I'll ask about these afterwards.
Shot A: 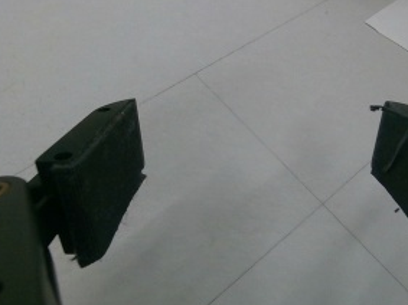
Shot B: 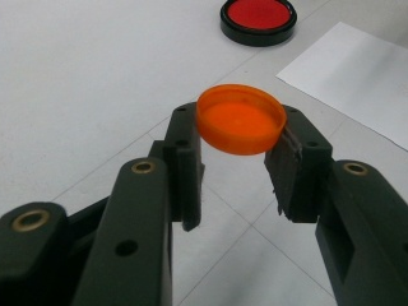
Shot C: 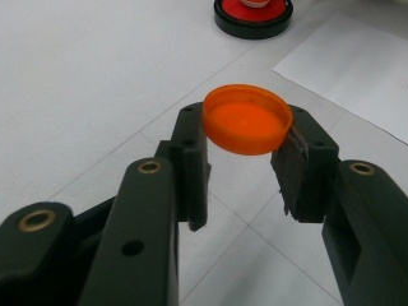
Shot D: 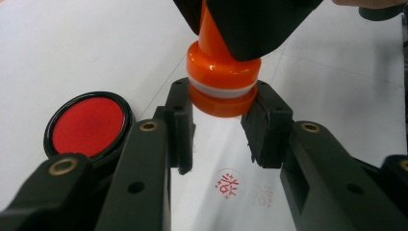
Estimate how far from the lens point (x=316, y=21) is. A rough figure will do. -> approx. 24 cm
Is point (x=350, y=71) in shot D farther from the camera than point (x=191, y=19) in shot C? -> no
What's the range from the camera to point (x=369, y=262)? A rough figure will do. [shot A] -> approx. 11 cm
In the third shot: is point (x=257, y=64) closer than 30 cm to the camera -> yes
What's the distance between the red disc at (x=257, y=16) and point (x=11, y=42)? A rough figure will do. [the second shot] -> approx. 22 cm
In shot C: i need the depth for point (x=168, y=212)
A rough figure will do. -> approx. 6 cm
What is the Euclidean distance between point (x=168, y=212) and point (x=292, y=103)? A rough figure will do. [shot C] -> approx. 15 cm
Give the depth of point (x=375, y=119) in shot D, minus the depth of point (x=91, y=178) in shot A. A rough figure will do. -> 10 cm
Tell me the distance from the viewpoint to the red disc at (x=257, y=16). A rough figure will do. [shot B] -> approx. 24 cm
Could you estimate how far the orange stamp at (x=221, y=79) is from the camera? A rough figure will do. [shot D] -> approx. 7 cm
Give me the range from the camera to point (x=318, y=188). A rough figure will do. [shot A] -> approx. 13 cm
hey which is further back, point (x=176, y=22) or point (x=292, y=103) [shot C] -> point (x=176, y=22)
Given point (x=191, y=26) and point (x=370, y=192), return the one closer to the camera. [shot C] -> point (x=370, y=192)
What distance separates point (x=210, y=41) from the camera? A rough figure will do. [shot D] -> approx. 7 cm
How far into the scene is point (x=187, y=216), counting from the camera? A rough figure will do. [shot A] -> approx. 13 cm
